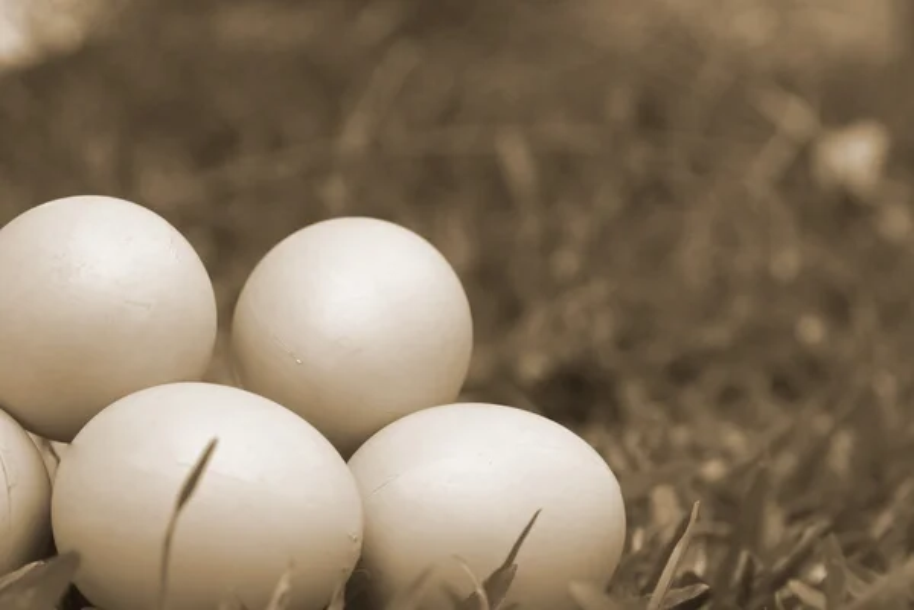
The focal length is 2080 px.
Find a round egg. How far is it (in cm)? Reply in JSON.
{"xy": [354, 327], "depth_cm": 38.8}
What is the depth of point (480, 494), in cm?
36.6
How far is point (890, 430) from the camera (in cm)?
49.1
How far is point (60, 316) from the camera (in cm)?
36.8
